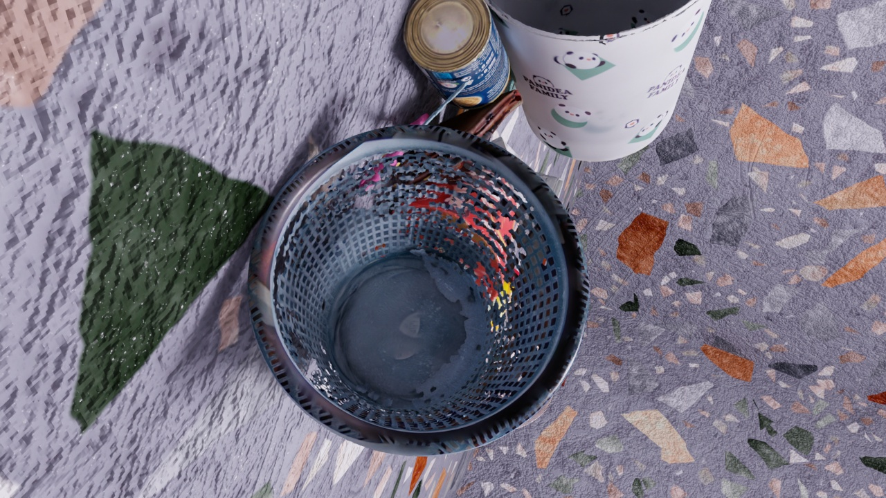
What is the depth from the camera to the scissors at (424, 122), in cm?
55.0
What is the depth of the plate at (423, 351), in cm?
79.4
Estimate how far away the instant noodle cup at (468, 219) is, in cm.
65.7
